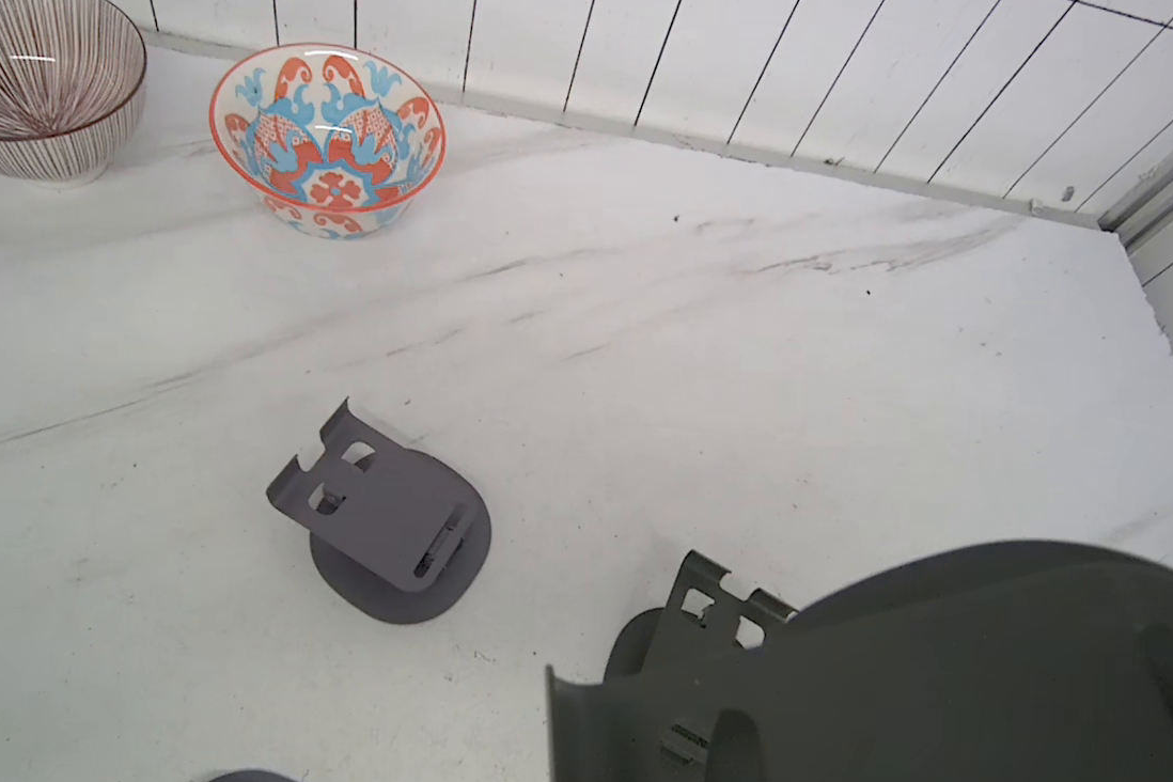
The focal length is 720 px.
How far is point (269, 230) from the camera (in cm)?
40.8
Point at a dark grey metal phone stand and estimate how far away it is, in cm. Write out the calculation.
Location: (389, 511)
Endpoints: (311, 468), (467, 587)
Apparent size = sqrt((467 - 311)^2 + (587 - 468)^2) = 196 px
Real size ≈ 9.0 cm
Depth = focal length * real size / apparent size = 720 * 9.0 / 196 = 33.1 cm
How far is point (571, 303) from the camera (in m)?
0.437
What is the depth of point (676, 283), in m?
0.466
